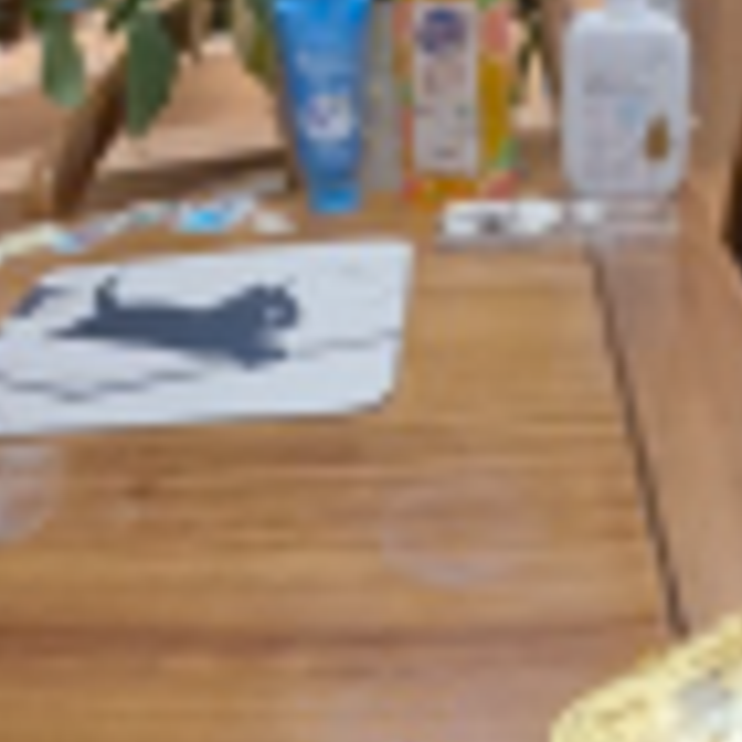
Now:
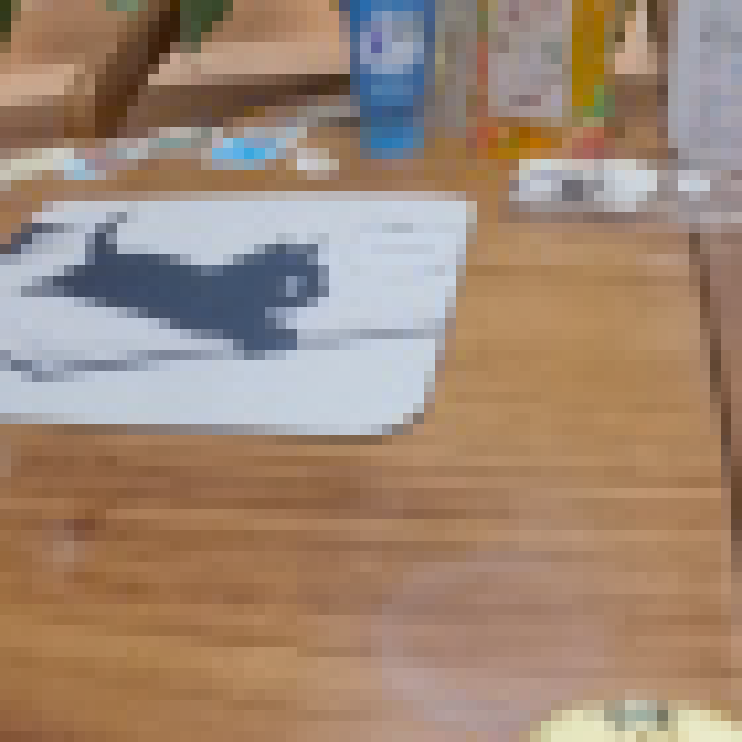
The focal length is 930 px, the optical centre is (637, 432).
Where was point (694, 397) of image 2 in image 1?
[597, 365]
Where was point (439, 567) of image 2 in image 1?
[417, 489]
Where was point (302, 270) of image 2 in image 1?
[279, 303]
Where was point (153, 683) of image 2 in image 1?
[214, 584]
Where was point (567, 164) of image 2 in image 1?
[483, 205]
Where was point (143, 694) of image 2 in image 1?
[207, 591]
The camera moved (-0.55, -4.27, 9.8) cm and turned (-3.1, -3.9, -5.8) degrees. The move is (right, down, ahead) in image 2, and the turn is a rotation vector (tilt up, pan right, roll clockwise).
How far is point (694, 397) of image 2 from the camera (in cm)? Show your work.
Match in image 1: (597, 365)
Lens distortion: small
With the camera's turn undone = (597, 365) rotated by (3.1, 3.9, 5.8) degrees = (670, 314)
Shift in y = 314 − 397 = -83 px
Pixels from centre = 314 − 432 = -118 px
Depth = (focal length × move down − pixels from centre × move ahead) ÷ shift = (930 × (-4.27) − (-118) × 9.8) ÷ (-83) = (-3971.1 − (-1156.4)) ÷ (-83) = -2814.7 ÷ (-83) = 33.9 cm
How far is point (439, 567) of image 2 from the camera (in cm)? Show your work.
Match in image 1: (417, 489)
Lens distortion: small
With the camera's turn undone = (417, 489) rotated by (3.1, 3.9, 5.8) degrees = (481, 419)
Shift in y = 419 − 567 = -148 px
Pixels from centre = 419 − 432 = -13 px
Depth = (focal length × move down − pixels from centre × move ahead) ÷ shift = (930 × (-4.27) − (-13) × 9.8) ÷ (-148) = (-3971.1 − (-127.4)) ÷ (-148) = -3843.7 ÷ (-148) = 26.0 cm
